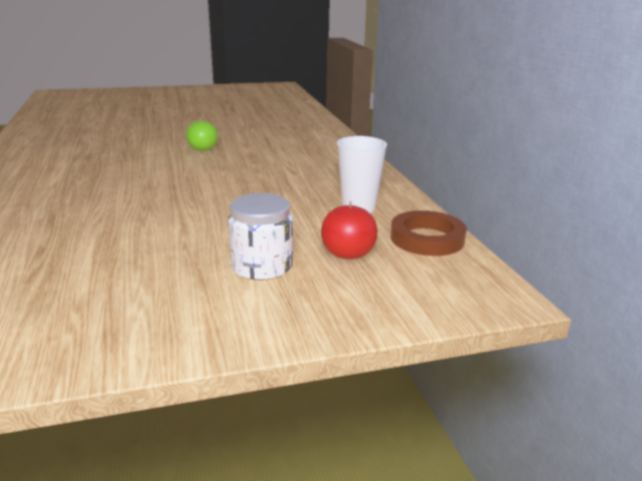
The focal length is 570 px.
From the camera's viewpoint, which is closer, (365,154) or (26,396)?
(26,396)

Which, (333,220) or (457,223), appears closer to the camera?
(333,220)

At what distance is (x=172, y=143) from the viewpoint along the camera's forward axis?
1307 mm

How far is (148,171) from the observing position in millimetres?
1136

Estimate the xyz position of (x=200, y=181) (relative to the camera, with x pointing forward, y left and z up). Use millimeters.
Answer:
(1091, 229, 111)

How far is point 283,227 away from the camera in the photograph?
73.8 centimetres

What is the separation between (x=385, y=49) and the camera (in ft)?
6.368

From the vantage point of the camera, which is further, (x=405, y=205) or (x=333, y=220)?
(x=405, y=205)

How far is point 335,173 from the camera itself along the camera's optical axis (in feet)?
3.760

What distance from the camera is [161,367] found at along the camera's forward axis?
0.599 meters

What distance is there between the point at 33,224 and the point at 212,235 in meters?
0.285

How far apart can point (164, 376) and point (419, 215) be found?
485mm

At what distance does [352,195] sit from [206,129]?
1.441 feet

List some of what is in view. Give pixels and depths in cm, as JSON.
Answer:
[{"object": "cup", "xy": [360, 169], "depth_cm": 92.3}, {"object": "jar", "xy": [261, 235], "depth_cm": 72.7}]

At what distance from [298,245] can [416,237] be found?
176 millimetres

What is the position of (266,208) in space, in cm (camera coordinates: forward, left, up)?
(73.7, 7.0, 4.1)

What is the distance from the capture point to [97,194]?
3.356 ft

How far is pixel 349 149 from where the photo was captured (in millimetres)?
911
